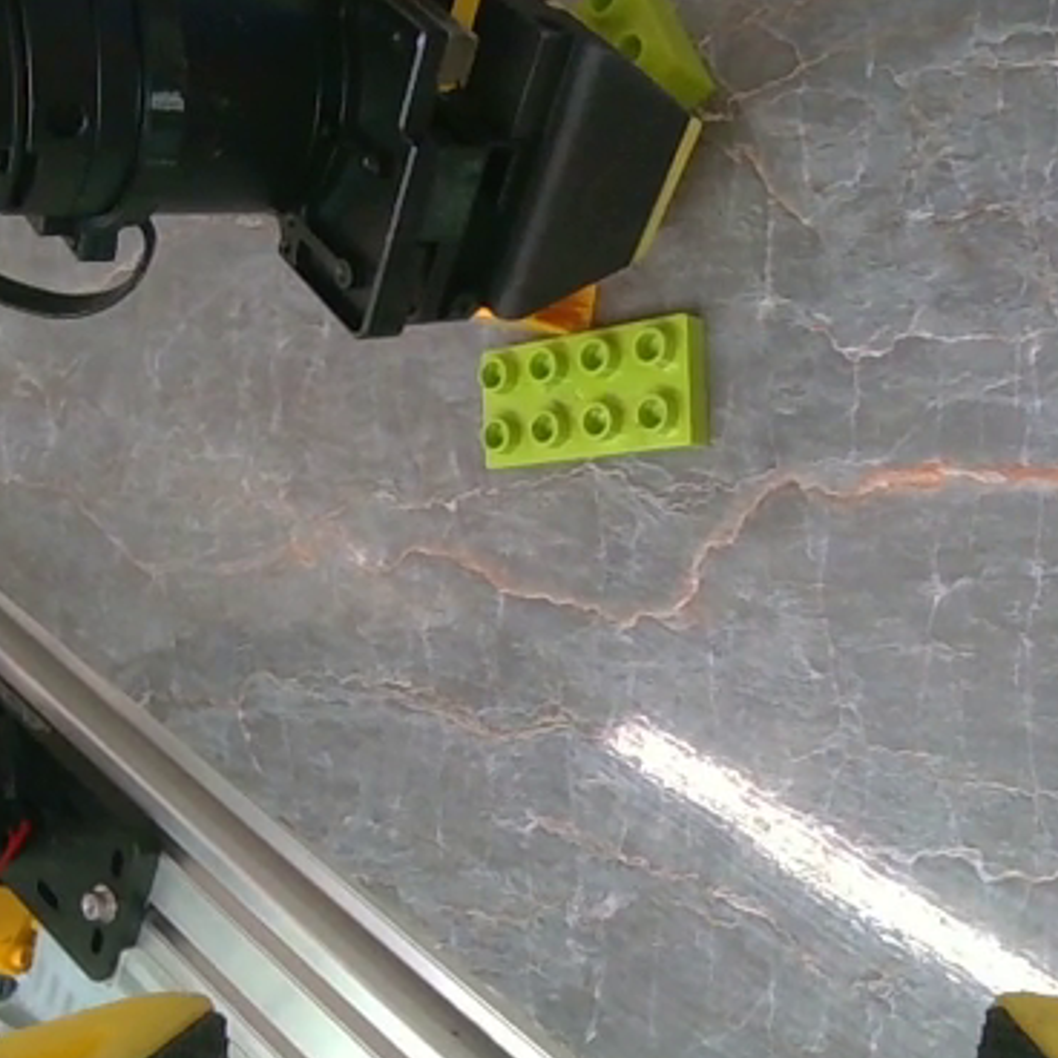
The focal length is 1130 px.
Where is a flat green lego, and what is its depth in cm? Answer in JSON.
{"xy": [590, 389], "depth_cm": 28.3}
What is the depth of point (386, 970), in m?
0.35
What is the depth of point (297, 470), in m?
0.36
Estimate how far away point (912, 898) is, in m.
0.25
